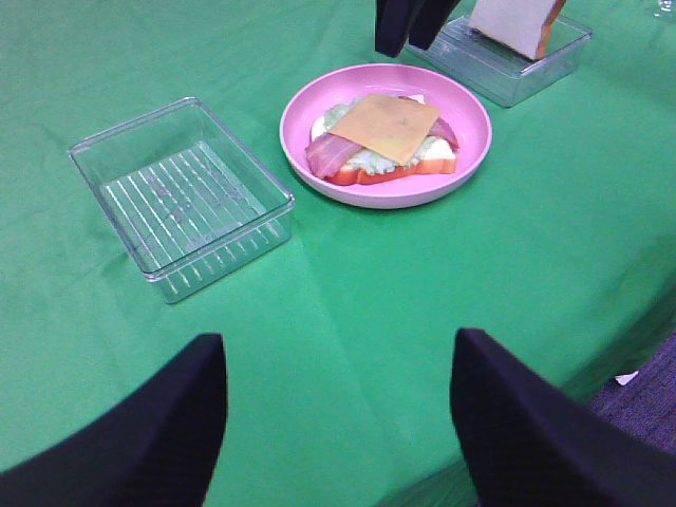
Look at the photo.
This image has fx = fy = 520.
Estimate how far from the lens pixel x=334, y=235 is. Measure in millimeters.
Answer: 473 mm.
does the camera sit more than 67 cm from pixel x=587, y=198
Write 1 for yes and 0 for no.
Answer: 0
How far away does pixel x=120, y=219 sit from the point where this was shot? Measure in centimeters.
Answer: Close to 49.2 cm.
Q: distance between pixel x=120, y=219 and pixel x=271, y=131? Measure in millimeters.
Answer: Looks like 182 mm.
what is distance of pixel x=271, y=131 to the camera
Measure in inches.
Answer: I'd say 22.5 in.
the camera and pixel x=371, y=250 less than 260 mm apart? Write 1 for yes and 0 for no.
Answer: 0
